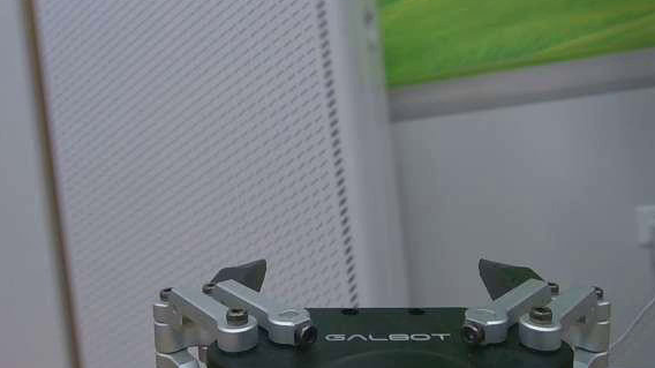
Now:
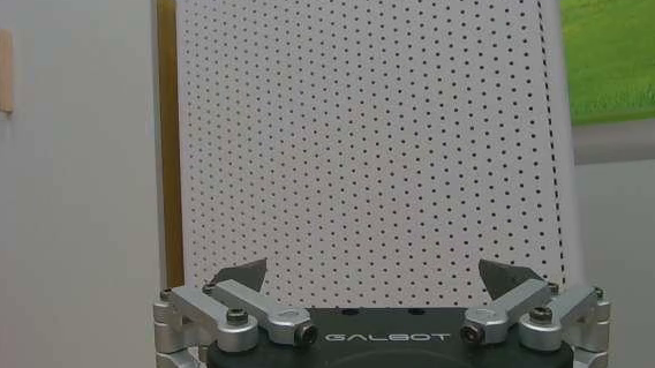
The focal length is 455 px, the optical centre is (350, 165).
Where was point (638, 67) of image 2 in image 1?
[483, 26]
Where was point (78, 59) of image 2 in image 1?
out of view
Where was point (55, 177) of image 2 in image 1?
out of view
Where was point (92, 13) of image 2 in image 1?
out of view
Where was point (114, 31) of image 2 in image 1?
out of view
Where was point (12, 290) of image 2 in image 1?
out of view
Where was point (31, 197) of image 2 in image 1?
out of view
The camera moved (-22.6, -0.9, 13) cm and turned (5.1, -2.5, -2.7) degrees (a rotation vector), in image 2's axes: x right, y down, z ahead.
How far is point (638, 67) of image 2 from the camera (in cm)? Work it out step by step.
Same point in image 1: (483, 26)
Lens distortion: small
Without the rotation = (483, 26) rotated by (-5.1, 2.5, 2.7) degrees = (507, 74)
Shift in x = 507 - 638 = -131 px
Pixels from centre = 507 - 350 = 157 px
Depth = (focal length * move right - pixels from centre * move ahead) / shift = (455 * (-22.6) - 157 * 13) / (-131) = (-10283 - 2041) / (-131) = -12324 / (-131) = 94.1 cm
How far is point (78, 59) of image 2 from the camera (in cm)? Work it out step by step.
Same point in image 1: out of view, so can't triangulate
Estimated depth ~ 79.3 cm
